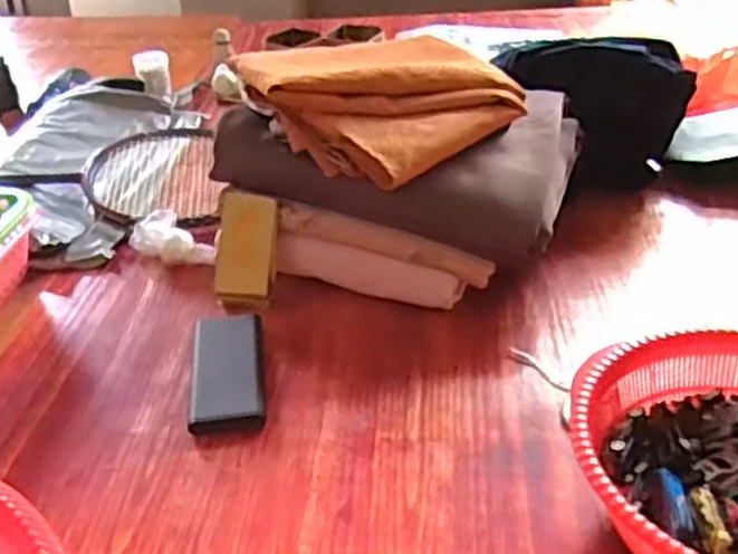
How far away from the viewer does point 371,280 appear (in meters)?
0.822

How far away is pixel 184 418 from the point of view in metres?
0.692

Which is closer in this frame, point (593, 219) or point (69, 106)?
point (593, 219)

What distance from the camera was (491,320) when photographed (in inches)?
31.56

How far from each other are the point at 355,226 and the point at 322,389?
6.94 inches

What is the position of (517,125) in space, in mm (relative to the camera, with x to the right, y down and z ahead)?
(150, -153, 846)

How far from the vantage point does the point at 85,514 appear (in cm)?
61.0

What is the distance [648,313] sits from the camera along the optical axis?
81.9 centimetres

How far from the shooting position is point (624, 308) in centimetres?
82.6

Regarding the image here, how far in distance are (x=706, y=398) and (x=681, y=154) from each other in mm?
487

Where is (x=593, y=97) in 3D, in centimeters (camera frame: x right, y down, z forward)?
(25.7, -20.6, 96.5)

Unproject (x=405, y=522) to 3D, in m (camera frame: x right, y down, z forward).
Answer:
(0.026, 0.175, 0.596)

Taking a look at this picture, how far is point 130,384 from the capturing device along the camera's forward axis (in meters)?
0.737

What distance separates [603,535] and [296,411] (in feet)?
0.851

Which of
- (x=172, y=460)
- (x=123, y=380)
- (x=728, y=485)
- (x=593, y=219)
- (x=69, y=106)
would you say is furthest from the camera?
(x=69, y=106)

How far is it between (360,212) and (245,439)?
253 millimetres

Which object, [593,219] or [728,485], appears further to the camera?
[593,219]

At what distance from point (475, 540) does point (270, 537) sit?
0.144 m

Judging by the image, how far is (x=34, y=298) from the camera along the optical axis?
0.856m

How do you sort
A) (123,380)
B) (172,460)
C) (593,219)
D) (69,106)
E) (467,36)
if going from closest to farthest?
(172,460)
(123,380)
(593,219)
(69,106)
(467,36)

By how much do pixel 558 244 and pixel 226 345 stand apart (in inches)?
15.02

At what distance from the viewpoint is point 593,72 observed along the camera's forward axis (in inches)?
37.66

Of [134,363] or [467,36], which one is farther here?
[467,36]
